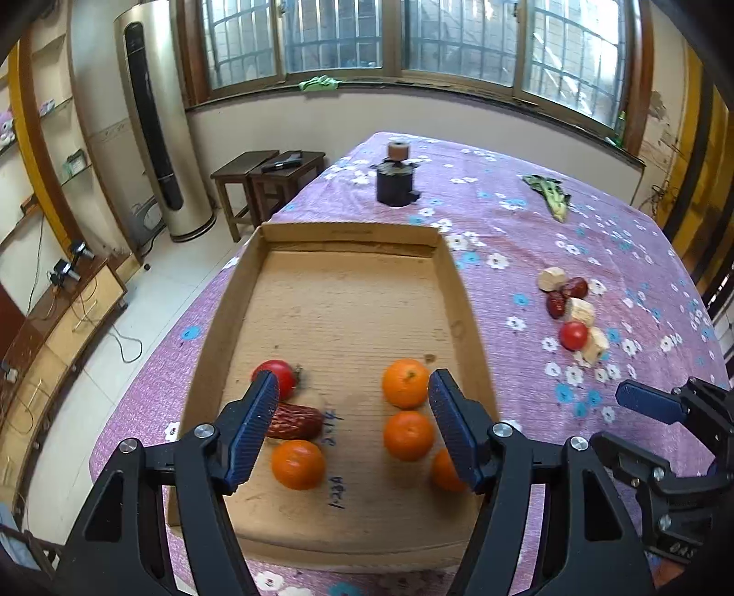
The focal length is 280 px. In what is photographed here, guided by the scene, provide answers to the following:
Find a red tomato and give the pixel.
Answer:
[281, 374]

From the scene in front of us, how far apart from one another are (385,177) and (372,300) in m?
0.208

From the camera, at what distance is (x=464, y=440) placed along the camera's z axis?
0.240ft

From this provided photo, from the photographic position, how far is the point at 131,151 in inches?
50.05

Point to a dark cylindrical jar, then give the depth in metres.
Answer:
(395, 183), 0.380 metres

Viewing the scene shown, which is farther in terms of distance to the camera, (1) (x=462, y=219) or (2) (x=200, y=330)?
(1) (x=462, y=219)

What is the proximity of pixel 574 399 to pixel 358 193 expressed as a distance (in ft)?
1.320

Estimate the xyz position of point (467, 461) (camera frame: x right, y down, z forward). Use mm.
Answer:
(34, 47, 68)

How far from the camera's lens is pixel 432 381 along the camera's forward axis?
112 millimetres

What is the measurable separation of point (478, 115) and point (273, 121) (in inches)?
43.42

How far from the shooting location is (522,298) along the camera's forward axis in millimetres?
277

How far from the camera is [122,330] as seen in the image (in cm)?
119.0

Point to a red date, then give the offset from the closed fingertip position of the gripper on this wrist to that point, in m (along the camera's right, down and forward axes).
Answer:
(296, 420), offset (-0.036, 0.042, 0.038)

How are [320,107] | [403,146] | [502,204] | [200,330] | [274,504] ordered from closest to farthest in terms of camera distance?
[274,504] < [200,330] < [403,146] < [502,204] < [320,107]

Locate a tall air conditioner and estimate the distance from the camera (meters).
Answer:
(156, 120), 1.085 meters

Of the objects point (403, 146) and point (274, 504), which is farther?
point (403, 146)

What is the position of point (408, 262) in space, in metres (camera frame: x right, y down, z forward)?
(0.062, -0.043, 0.312)

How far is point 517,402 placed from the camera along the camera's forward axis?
0.649ft

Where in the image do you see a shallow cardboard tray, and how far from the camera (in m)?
(357, 238), 0.307 m

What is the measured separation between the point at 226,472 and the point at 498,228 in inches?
15.86

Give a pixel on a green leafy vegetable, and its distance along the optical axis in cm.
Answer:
[550, 195], 42.0 cm

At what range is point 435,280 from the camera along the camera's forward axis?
0.969 ft

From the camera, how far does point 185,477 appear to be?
0.172 ft
